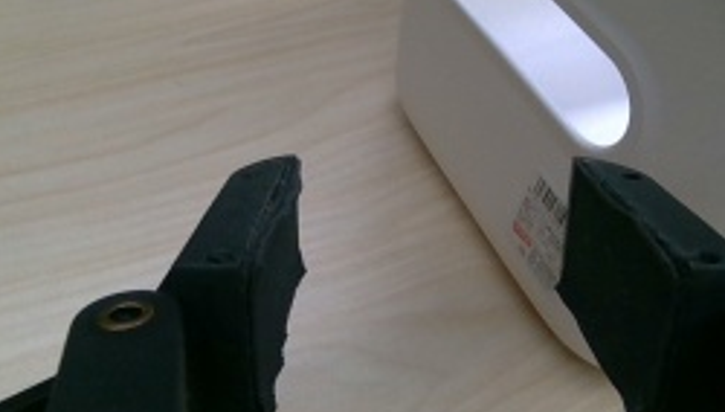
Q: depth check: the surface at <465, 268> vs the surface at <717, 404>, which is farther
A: surface at <465, 268>
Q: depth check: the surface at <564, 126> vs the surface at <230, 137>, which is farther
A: surface at <230, 137>
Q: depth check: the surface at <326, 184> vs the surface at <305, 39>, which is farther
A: surface at <305, 39>
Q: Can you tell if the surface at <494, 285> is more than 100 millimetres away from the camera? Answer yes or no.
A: yes
